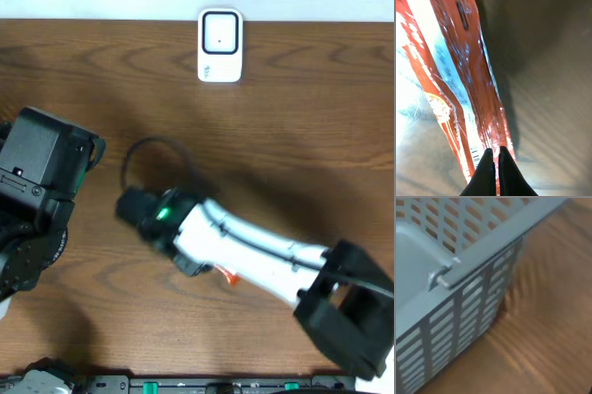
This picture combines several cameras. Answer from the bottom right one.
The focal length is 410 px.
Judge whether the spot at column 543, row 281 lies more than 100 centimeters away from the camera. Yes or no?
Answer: no
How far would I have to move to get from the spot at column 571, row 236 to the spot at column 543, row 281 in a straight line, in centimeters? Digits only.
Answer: 9
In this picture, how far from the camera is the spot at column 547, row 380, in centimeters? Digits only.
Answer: 53
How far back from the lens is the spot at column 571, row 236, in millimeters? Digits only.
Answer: 645
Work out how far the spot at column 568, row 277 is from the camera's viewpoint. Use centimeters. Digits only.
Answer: 61
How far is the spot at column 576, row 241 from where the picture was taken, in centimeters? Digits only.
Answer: 64
